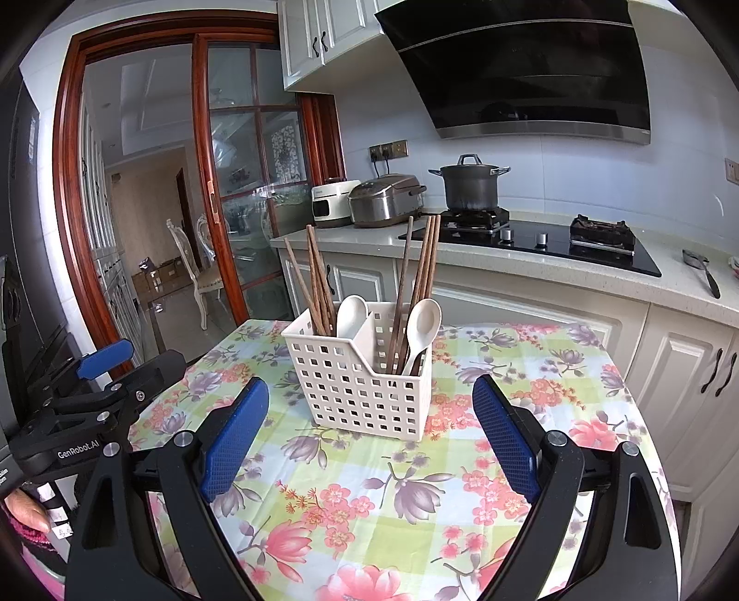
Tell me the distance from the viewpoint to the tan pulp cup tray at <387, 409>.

No tan pulp cup tray visible

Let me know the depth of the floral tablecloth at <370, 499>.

24.7 cm

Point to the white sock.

Not in this picture

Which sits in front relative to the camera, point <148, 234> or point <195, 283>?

Point <195, 283>

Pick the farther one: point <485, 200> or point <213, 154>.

Point <213, 154>

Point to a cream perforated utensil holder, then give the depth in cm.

<360, 389>, 29.2 cm

